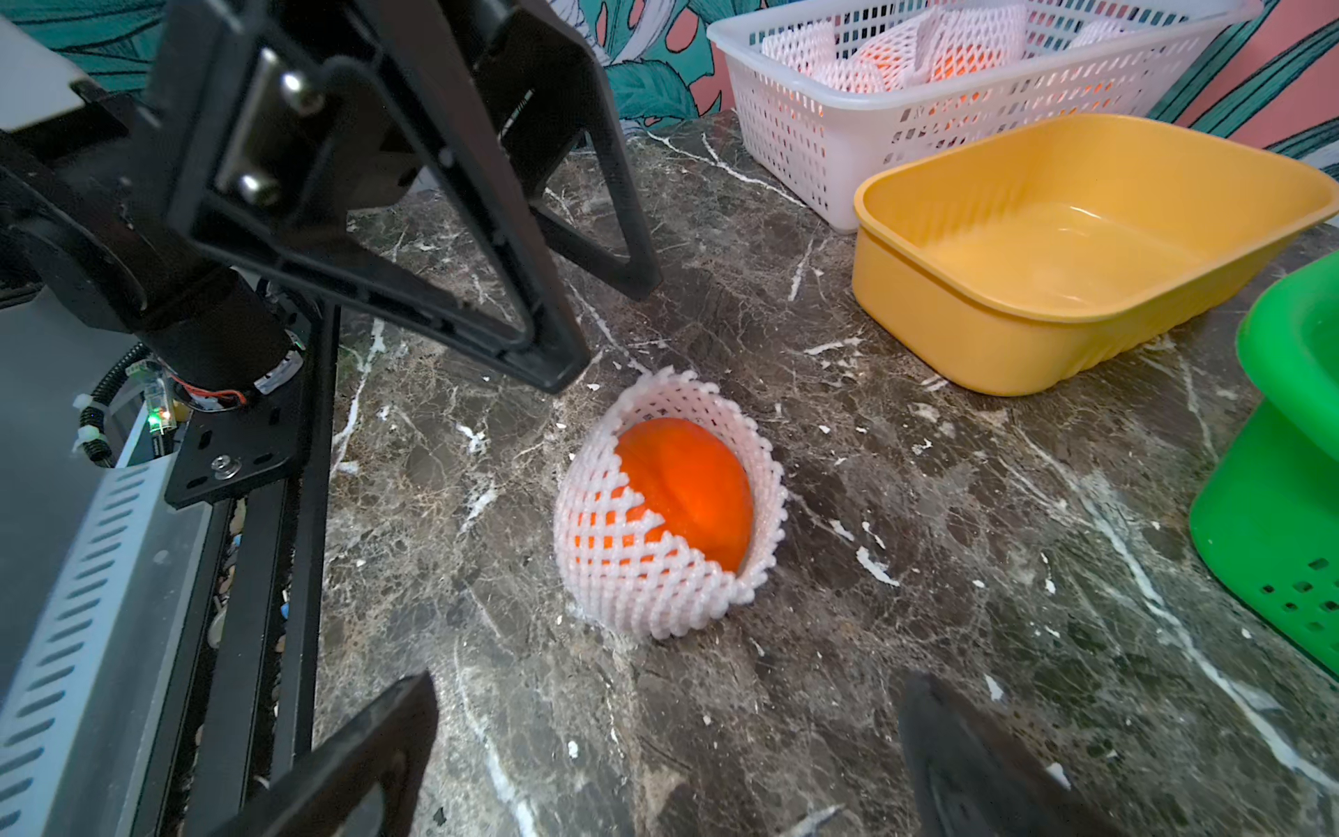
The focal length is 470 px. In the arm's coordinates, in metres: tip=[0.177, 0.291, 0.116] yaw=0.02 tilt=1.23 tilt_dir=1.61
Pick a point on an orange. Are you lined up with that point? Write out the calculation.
Orange: pixel (681, 466)
Spot straight below the gripper: (683, 793)
Gap right in the image ≈ 0.004 m
Gap up in the image ≈ 0.082 m
Image right, in the arm's axes = (cos(yaw), sin(yaw)) = (cos(0.02), sin(0.02)) = (1.000, 0.020)
Image up, in the arm's axes = (-sin(yaw), cos(yaw)) = (-0.020, 1.000)
Move = gap right × image right + gap up × image up = 0.004 × (1.000, 0.020) + 0.082 × (-0.020, 1.000) = (0.002, 0.082) m
Goal = tip + move = (0.177, 0.291) + (0.002, 0.082) = (0.179, 0.373) m
Distance to move = √(0.002² + 0.082²) = 0.082 m
Lined up (within 0.02 m)? 0.082 ≥ 0.02, so no
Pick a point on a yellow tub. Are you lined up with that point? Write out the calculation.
Yellow tub: pixel (1057, 239)
Spot straight below the gripper: (683, 793)
Gap right in the image ≈ 0.293 m
Gap up in the image ≈ 0.317 m
Image right, in the arm's axes = (cos(yaw), sin(yaw)) = (cos(0.02), sin(0.02)) = (1.000, 0.020)
Image up, in the arm's axes = (-sin(yaw), cos(yaw)) = (-0.020, 1.000)
Move = gap right × image right + gap up × image up = 0.293 × (1.000, 0.020) + 0.317 × (-0.020, 1.000) = (0.287, 0.323) m
Goal = tip + move = (0.177, 0.291) + (0.287, 0.323) = (0.464, 0.614) m
Distance to move = √(0.287² + 0.323²) = 0.432 m
Lined up (within 0.02 m)? 0.432 ≥ 0.02, so no
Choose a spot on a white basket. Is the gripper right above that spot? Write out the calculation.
White basket: pixel (820, 134)
Spot straight below the gripper: (683, 793)
Gap right in the image ≈ 0.112 m
Gap up in the image ≈ 0.354 m
Image right, in the arm's axes = (cos(yaw), sin(yaw)) = (cos(0.02), sin(0.02)) = (1.000, 0.020)
Image up, in the arm's axes = (-sin(yaw), cos(yaw)) = (-0.020, 1.000)
Move = gap right × image right + gap up × image up = 0.112 × (1.000, 0.020) + 0.354 × (-0.020, 1.000) = (0.105, 0.356) m
Goal = tip + move = (0.177, 0.291) + (0.105, 0.356) = (0.282, 0.647) m
Distance to move = √(0.105² + 0.356²) = 0.371 m
Lined up (within 0.02 m)? 0.371 ≥ 0.02, so no
